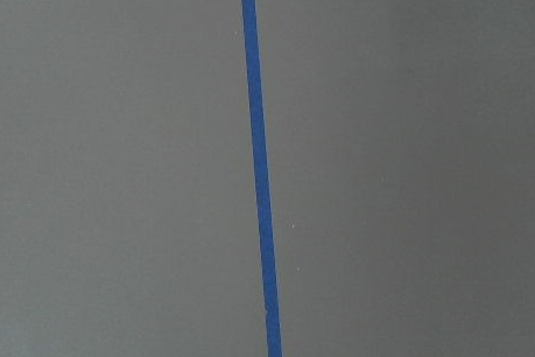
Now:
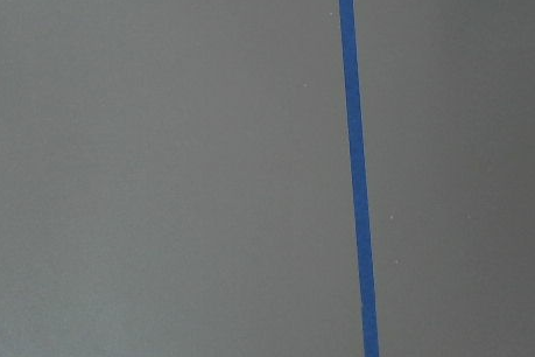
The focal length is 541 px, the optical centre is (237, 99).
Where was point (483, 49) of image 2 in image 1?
[375, 67]
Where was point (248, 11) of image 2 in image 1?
[156, 28]
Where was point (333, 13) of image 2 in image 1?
[238, 32]
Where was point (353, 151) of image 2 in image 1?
[257, 163]
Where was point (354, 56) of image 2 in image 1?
[258, 73]
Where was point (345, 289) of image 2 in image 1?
[250, 298]
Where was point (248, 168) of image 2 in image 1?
[156, 182]
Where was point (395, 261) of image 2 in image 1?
[297, 269]
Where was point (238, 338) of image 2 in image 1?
[145, 352]
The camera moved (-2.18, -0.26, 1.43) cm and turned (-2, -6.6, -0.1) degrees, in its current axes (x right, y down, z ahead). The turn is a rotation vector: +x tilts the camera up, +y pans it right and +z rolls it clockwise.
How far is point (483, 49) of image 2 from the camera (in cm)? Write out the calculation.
In image 1: (375, 67)
Lens distortion: small
Corrected for the turn = (375, 67) rotated by (2, 6.6, 0.1) degrees = (444, 47)
Disparity in x = 444 - 483 = -39 px
Pixels from centre = 444 - 237 = 207 px
Depth = (focal length * move right - pixels from centre * move ahead) / disparity = (541 * (-2.18) - 207 * 1.43) / (-39) = (-1179.38 - 296.01) / (-39) = -1475.39 / (-39) = 37.8 cm
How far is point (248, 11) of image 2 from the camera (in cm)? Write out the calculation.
In image 1: (156, 28)
Lens distortion: small
Corrected for the turn = (156, 28) rotated by (2, 6.6, 0.1) degrees = (219, 9)
Disparity in x = 219 - 248 = -29 px
Pixels from centre = 219 - 237 = -18 px
Depth = (focal length * move right - pixels from centre * move ahead) / disparity = (541 * (-2.18) - (-18) * 1.43) / (-29) = (-1179.38 - (-25.74)) / (-29) = -1153.64 / (-29) = 39.8 cm
